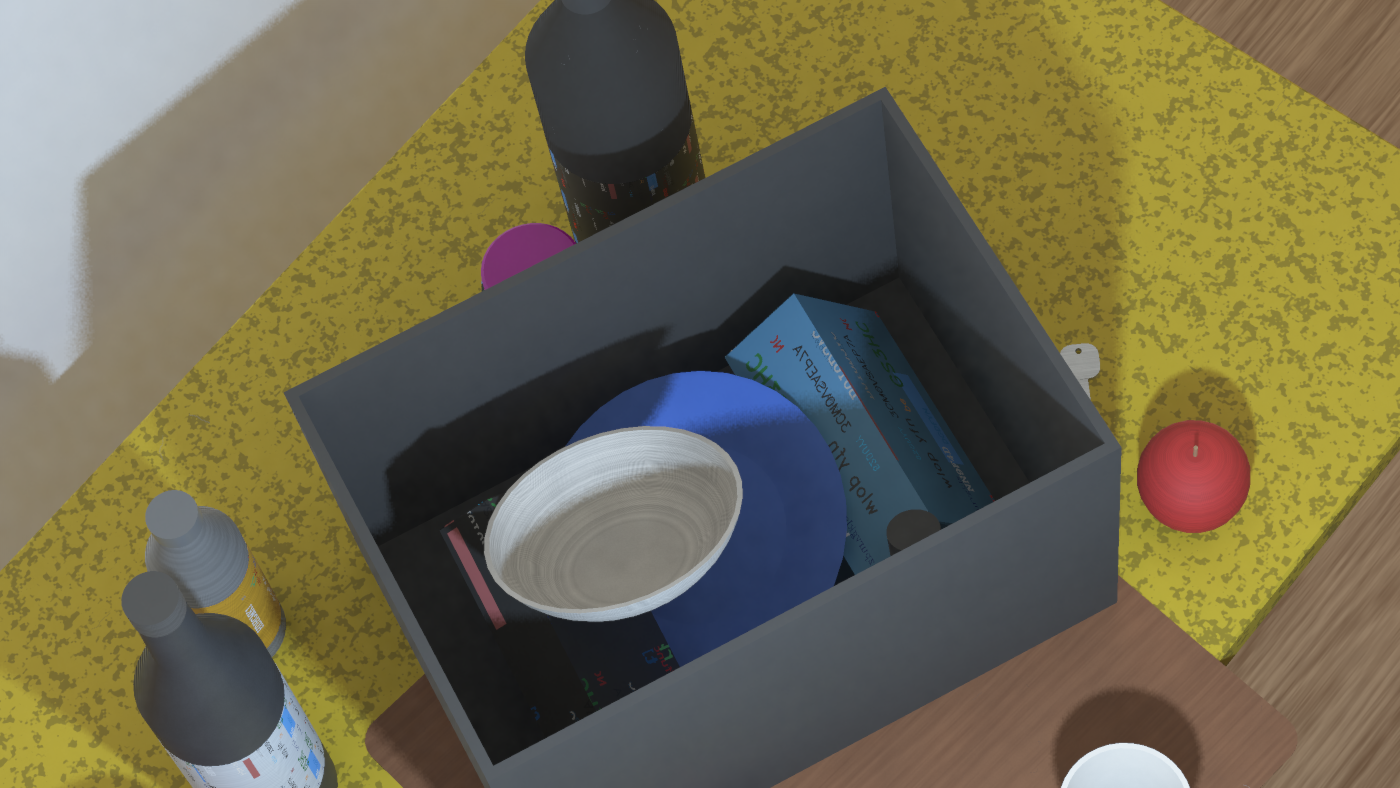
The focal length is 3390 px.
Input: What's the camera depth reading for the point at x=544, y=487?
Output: approx. 1.91 metres
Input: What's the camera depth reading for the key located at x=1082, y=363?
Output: approx. 2.07 metres
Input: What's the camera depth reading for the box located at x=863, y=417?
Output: approx. 1.96 metres
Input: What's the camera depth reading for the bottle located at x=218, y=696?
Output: approx. 1.81 metres
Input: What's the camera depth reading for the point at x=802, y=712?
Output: approx. 1.90 metres
